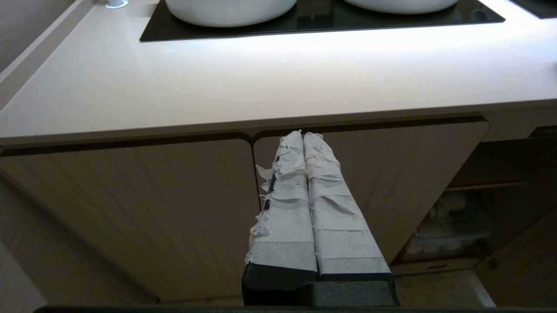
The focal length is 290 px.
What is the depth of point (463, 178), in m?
0.902
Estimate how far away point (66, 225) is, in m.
0.657
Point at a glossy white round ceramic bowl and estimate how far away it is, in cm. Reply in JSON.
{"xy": [213, 13], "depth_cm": 61.3}
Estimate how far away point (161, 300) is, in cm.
112.0
